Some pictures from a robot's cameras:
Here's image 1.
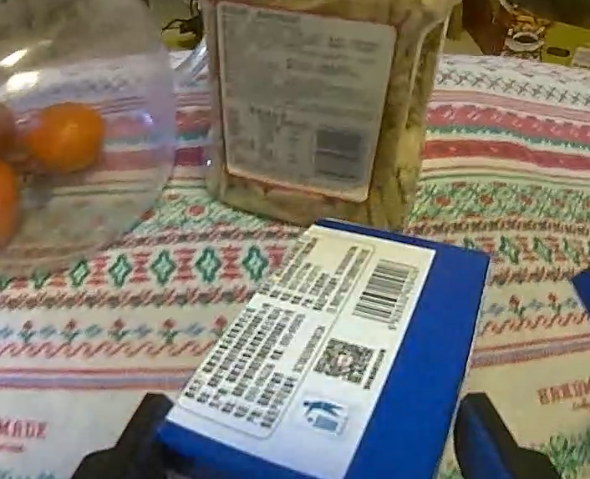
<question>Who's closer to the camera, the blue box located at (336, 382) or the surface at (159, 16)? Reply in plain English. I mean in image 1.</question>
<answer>Of the blue box located at (336, 382) and the surface at (159, 16), nearest the camera position is the blue box located at (336, 382).</answer>
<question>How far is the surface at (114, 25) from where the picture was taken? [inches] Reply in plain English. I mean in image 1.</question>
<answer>Judging by eye, the surface at (114, 25) is 7.0in from the camera.</answer>
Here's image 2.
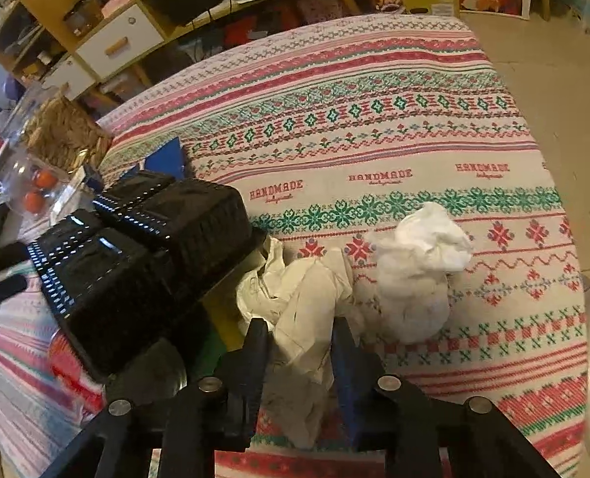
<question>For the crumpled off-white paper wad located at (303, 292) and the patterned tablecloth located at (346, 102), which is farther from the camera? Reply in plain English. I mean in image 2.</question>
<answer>Checking the crumpled off-white paper wad located at (303, 292) against the patterned tablecloth located at (346, 102), the farther from the camera turns out to be the patterned tablecloth.</answer>
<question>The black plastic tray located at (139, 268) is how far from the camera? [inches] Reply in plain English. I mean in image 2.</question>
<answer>The camera sees the black plastic tray located at (139, 268) at a depth of 4.5in.</answer>
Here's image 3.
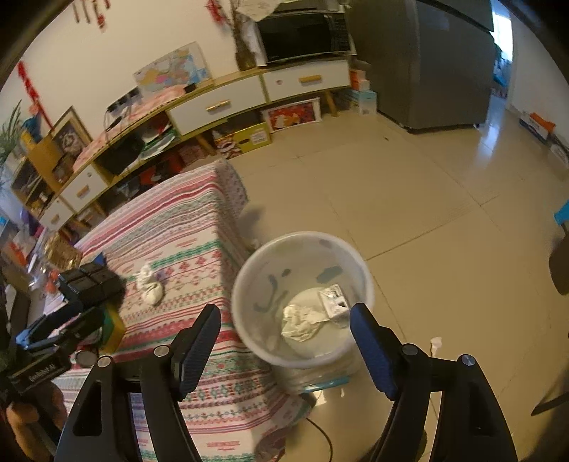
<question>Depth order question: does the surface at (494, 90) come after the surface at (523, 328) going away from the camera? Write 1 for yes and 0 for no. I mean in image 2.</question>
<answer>1</answer>
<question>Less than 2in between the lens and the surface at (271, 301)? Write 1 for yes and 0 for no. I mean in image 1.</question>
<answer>0</answer>
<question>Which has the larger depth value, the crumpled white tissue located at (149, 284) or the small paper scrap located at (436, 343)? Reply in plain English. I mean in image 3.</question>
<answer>Of the pair the crumpled white tissue located at (149, 284) and the small paper scrap located at (436, 343), the one farther out is the small paper scrap.</answer>
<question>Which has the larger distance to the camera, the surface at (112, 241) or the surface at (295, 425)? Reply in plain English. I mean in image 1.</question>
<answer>Out of the surface at (112, 241) and the surface at (295, 425), the one further from the camera is the surface at (112, 241).</answer>
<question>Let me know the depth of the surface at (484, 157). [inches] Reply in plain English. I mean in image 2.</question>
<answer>From the lens, the surface at (484, 157) is about 6.6in away.</answer>
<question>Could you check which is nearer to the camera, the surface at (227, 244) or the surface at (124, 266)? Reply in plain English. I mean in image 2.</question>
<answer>Comparing the surface at (227, 244) and the surface at (124, 266), the smaller distance from the camera belongs to the surface at (124, 266).</answer>
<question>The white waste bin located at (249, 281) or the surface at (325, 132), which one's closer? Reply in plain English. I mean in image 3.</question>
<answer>Looking at the surface at (325, 132) and the white waste bin located at (249, 281), what sits nearer the lens is the white waste bin located at (249, 281).</answer>
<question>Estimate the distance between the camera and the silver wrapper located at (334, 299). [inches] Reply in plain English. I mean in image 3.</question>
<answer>Relative to the camera, the silver wrapper located at (334, 299) sits at a depth of 12.5in.</answer>
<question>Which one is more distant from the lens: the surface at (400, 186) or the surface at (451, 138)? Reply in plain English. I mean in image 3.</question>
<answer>Given the surface at (400, 186) and the surface at (451, 138), the farther one from the lens is the surface at (451, 138).</answer>
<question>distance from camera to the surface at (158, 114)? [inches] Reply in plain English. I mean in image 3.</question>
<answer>Seen from the camera, the surface at (158, 114) lies at a depth of 32.9in.</answer>
